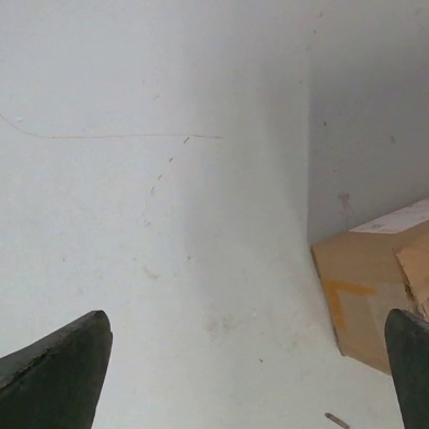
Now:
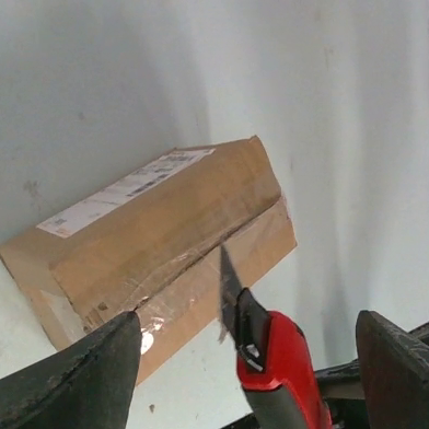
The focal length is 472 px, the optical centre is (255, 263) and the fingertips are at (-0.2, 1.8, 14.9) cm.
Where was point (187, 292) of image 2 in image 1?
out of view
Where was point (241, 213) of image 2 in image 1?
out of view
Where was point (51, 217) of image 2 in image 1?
[363, 224]
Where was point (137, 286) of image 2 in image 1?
out of view
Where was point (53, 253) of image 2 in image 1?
[390, 243]
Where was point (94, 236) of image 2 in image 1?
out of view
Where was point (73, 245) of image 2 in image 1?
[413, 236]
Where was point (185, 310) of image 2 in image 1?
out of view
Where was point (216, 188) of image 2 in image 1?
out of view
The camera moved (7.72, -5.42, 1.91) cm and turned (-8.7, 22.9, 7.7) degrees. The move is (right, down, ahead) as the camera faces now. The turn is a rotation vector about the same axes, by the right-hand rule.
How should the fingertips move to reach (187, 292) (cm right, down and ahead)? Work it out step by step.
Same point in image 1: out of view, so can't triangulate
Depth: about 31.0 cm
Right of the camera = (x - centre x) * depth / focal length = (187 - 255) * 31.0 / 472 = -4.5 cm
Down from the camera = (y - centre y) * depth / focal length = (292 - 263) * 31.0 / 472 = 1.9 cm
From the fingertips = (right, down, depth) - fingertips = (-4.5, 1.9, 31.0) - (-0.2, 1.8, 14.9) = (-4.3, 0.1, 16.1) cm
Between the fingers? no
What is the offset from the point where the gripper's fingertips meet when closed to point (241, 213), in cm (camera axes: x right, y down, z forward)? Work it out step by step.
Same point in image 1: out of view, so can't triangulate
Depth: about 33.3 cm
Right of the camera = (x - centre x) * depth / focal length = (241 - 255) * 33.3 / 472 = -1.0 cm
Down from the camera = (y - centre y) * depth / focal length = (213 - 263) * 33.3 / 472 = -3.5 cm
From the fingertips = (right, down, depth) - fingertips = (-1.0, -3.5, 33.3) - (-0.2, 1.8, 14.9) = (-0.8, -5.3, 18.4) cm
Between the fingers? no
